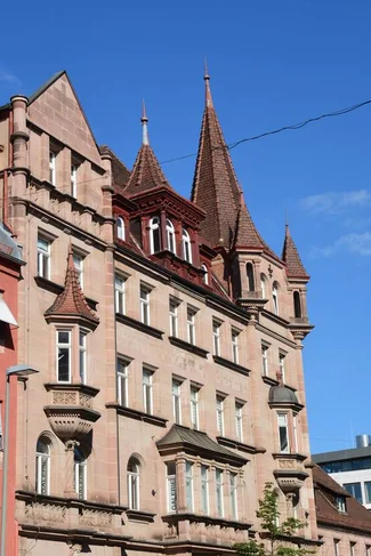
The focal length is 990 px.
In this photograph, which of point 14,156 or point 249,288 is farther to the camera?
point 249,288

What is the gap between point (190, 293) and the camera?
1699 inches

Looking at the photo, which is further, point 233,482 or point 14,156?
point 233,482

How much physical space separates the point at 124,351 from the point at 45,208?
6.44 m

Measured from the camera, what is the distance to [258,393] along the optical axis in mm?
46761

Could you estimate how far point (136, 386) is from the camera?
37536 mm

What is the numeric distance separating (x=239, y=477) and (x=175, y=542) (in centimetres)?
629

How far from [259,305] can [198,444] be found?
1176 cm

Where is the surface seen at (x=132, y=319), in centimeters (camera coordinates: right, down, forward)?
(-202, 158, 3814)

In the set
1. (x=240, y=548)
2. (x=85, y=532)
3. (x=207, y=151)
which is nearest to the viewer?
(x=85, y=532)

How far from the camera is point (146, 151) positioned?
4718cm

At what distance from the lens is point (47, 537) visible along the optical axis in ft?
99.7

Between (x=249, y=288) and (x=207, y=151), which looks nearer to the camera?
(x=249, y=288)

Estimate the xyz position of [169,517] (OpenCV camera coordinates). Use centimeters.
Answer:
(-59, 893, 3691)

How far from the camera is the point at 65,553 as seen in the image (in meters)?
31.0

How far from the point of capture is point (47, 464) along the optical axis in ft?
105

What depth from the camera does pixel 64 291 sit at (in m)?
34.2

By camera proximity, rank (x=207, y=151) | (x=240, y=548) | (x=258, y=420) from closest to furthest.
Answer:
(x=240, y=548) → (x=258, y=420) → (x=207, y=151)

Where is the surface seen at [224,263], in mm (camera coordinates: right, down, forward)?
(1960, -749, 50309)

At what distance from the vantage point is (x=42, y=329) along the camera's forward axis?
108ft

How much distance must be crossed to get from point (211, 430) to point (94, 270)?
982 centimetres

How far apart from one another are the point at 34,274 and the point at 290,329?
21.8m

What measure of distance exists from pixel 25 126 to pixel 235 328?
16668mm
